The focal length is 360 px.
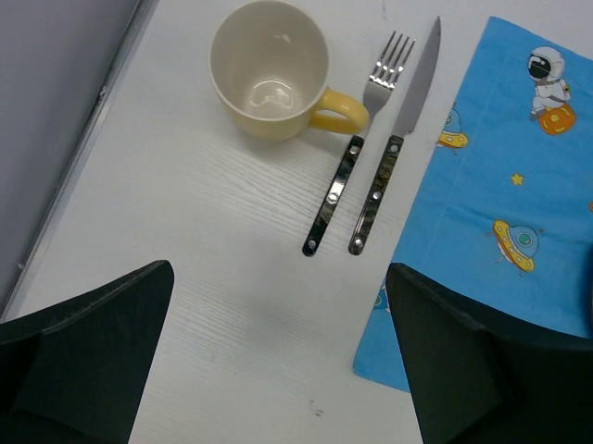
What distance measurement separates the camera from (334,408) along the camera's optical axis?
1.093 ft

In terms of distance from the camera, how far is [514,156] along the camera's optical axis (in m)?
0.34

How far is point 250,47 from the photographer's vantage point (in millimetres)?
269

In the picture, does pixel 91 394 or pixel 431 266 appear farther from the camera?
pixel 431 266

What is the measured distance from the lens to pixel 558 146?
0.34 m

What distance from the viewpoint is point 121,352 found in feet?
0.35

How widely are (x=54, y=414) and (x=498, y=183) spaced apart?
0.37 meters

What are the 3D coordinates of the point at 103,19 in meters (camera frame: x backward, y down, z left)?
(-0.324, -0.189, 0.172)

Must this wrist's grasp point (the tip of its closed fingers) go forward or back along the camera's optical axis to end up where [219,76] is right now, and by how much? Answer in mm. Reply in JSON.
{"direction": "forward", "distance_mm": 99}

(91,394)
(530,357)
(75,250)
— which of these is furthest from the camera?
(75,250)

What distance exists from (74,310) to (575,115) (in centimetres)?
43.2

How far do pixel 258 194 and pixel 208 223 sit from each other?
0.05 m

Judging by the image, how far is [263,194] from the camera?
0.33 meters

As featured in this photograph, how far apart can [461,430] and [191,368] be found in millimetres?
289

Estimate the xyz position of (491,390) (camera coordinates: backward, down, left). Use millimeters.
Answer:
(-72, 33, -40)

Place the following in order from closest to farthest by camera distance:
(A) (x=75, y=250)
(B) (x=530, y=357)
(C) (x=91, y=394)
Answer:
(B) (x=530, y=357) < (C) (x=91, y=394) < (A) (x=75, y=250)

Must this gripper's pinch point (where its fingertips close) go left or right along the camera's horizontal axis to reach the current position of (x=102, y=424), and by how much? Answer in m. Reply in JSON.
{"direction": "left", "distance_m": 0.046}

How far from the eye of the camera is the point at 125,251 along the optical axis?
1.071ft

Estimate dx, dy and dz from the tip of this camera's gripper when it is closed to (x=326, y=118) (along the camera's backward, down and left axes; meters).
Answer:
(-0.133, -0.102, -0.032)

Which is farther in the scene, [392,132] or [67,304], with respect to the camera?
[392,132]

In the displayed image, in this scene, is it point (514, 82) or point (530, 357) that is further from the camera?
point (514, 82)

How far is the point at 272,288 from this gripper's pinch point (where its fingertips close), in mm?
186

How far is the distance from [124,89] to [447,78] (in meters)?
0.30

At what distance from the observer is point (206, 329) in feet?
1.08

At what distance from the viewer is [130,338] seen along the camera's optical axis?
11.1 centimetres

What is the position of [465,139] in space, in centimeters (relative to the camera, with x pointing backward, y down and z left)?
(-33.8, -8.3, -16.2)

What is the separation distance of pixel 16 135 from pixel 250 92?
19.8cm
